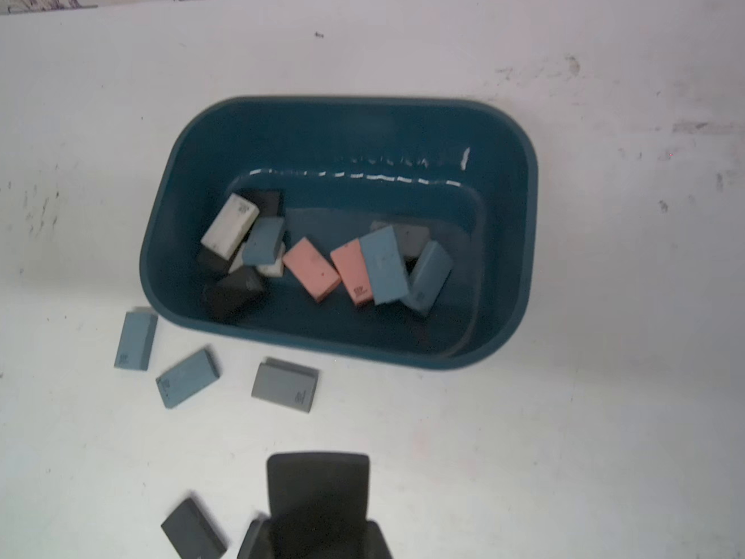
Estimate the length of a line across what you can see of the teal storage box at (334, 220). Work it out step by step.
Actual size: about 24.4 cm
Opposite edges: (156, 198), (533, 245)
Apparent size = sqrt((533 - 156)^2 + (245 - 198)^2) = 380 px
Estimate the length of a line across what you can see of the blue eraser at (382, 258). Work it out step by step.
Actual size: about 4.5 cm
Opposite edges: (375, 231), (394, 300)
Apparent size = sqrt((394 - 375)^2 + (300 - 231)^2) = 72 px
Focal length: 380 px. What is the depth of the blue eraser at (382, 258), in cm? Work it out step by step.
Distance = focal length * actual size / apparent size = 380 * 4.5 / 72 = 23.8 cm
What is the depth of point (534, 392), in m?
0.25
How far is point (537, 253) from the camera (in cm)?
27.5
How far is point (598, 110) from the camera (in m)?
0.29
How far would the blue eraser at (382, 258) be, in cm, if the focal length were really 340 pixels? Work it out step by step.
Distance = focal length * actual size / apparent size = 340 * 4.5 / 72 = 21.2 cm
